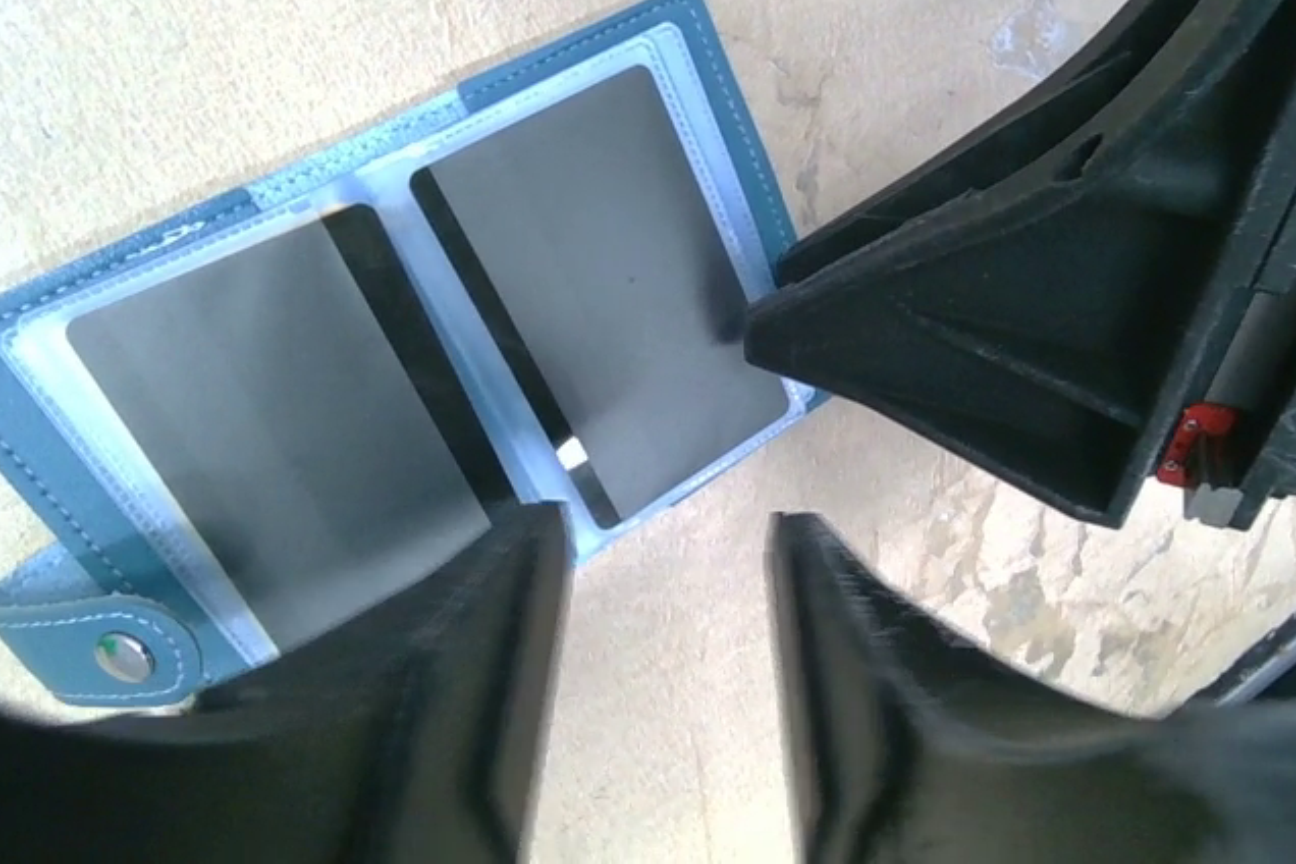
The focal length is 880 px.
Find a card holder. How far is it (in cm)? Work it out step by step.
Pixel: (404, 345)
Edges: (51, 529), (784, 205)
Apparent size = sqrt((784 - 51)^2 + (529 - 205)^2) = 801 px
Actual size ≈ 15.9 cm
Depth = focal length * actual size / apparent size = 880 * 15.9 / 801 = 17.5 cm
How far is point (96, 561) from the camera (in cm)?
15.7
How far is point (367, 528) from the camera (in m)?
0.172
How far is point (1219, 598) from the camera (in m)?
0.324
